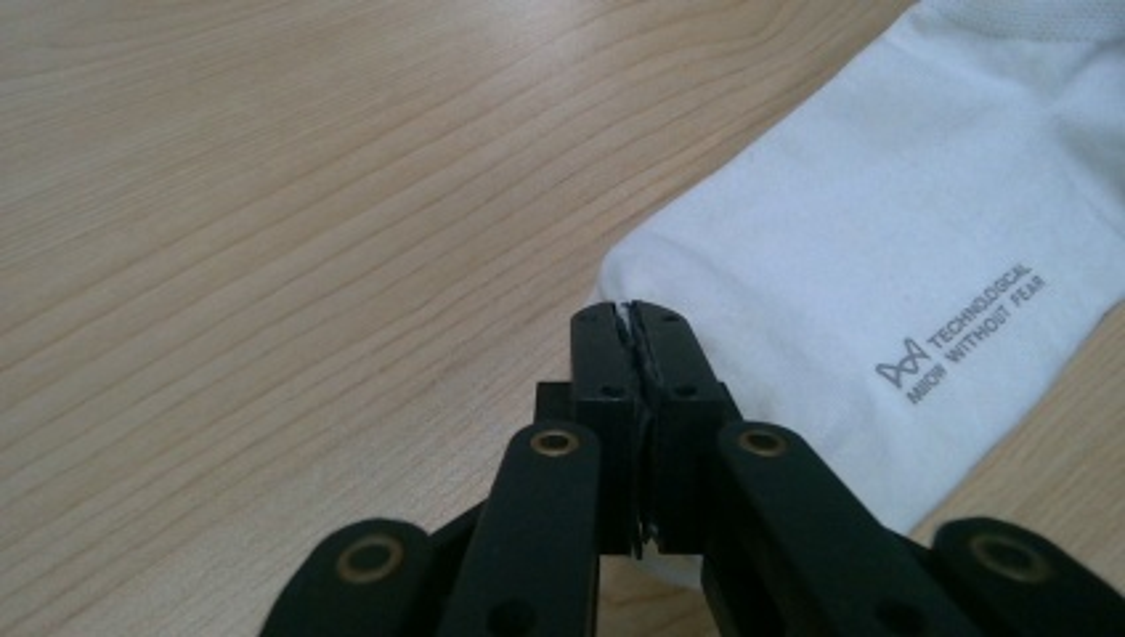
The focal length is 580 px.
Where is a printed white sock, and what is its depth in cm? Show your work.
Pixel: (884, 264)
Opposite edges: (810, 101), (1071, 353)
Size in the image = √((1071 - 810)² + (353 - 101)²) = 363 px
True size ≈ 8.2 cm
Distance = focal length × true size / size in the image = 580 × 8.2 / 363 = 13.1 cm
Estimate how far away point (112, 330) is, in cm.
13.7
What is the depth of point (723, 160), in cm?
15.8
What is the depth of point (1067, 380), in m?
0.12
